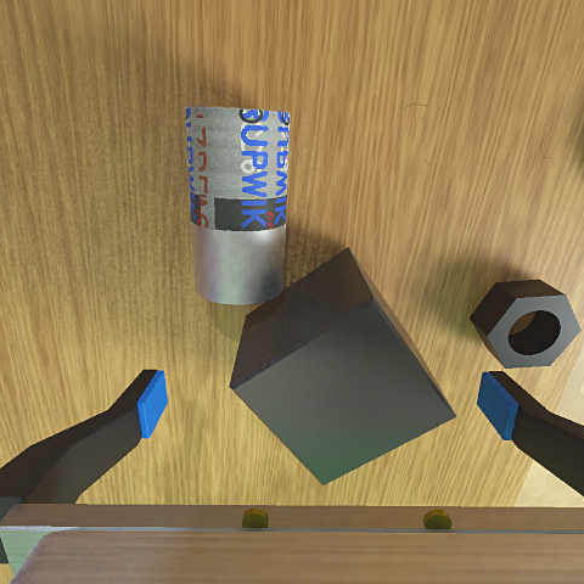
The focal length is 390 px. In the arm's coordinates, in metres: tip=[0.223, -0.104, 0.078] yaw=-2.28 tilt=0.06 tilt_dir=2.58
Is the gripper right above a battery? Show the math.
Battery: pixel (237, 201)
Going straight down, the gripper lands at: (314, 327)
Offset right in the picture: about -0.027 m
Offset up in the picture: about 0.060 m
Picture right, in the arm's axes = (cos(yaw), sin(yaw)) = (cos(-2.28), sin(-2.28)) = (-0.651, -0.759)
Picture up, in the arm's axes = (-sin(yaw), cos(yaw)) = (0.759, -0.651)
Move = offset right * picture right + offset up * picture up = -0.027 * (-0.651, -0.759) + 0.060 * (0.759, -0.651) = (0.063, -0.019) m
New position = tip + move = (0.223, -0.104) + (0.063, -0.019) = (0.286, -0.123) m
Length of the move = sqrt(0.063^2 + (-0.019)^2) = 0.066 m
Lined up (within 0.02 m)? 0.066 >= 0.02, so no
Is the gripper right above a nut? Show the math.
Nut: pixel (537, 333)
Going straight down, the gripper lands at: (314, 327)
Offset right in the picture: about 0.095 m
Offset up in the picture: about 0.000 m
Picture right, in the arm's axes = (cos(yaw), sin(yaw)) = (cos(-2.28), sin(-2.28)) = (-0.651, -0.759)
Picture up, in the arm's axes = (-sin(yaw), cos(yaw)) = (0.759, -0.651)
Move = offset right * picture right + offset up * picture up = 0.095 * (-0.651, -0.759) + 0.000 * (0.759, -0.651) = (-0.062, -0.072) m
New position = tip + move = (0.223, -0.104) + (-0.062, -0.072) = (0.161, -0.176) m
Length of the move = sqrt((-0.062)^2 + (-0.072)^2) = 0.095 m
Lined up (within 0.02 m)? 0.095 >= 0.02, so no
